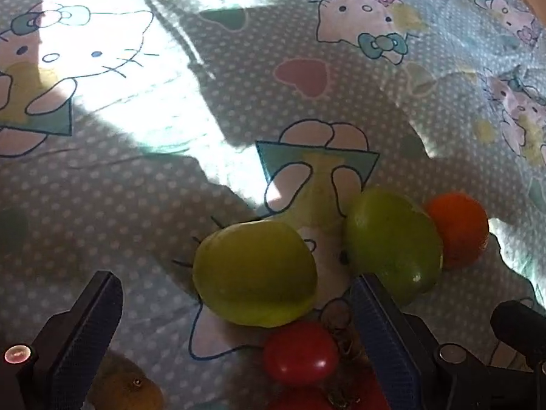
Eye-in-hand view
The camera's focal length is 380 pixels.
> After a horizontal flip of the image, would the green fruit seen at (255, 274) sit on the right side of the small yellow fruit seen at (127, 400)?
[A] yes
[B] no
B
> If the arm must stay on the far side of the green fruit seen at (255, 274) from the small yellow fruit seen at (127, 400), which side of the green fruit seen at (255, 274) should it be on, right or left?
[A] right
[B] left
A
